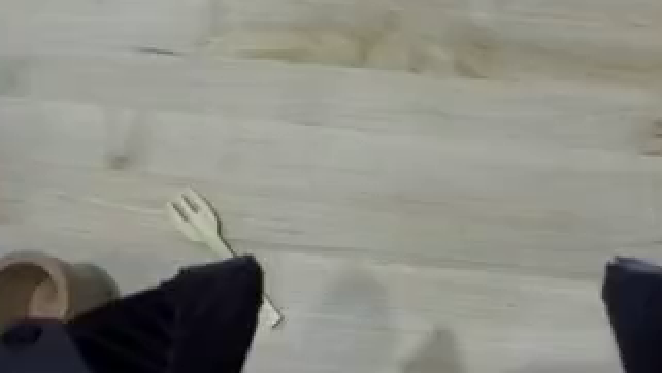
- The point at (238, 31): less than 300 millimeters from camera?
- no
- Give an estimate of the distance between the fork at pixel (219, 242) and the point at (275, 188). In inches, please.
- My estimate is 2.0 inches.
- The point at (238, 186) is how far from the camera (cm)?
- Roughly 53.3 centimeters from the viewpoint.
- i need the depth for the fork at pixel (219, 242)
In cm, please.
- Estimated at 52.0 centimeters.
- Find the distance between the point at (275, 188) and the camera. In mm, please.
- Approximately 529 millimeters.
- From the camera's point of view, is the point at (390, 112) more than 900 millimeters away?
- no
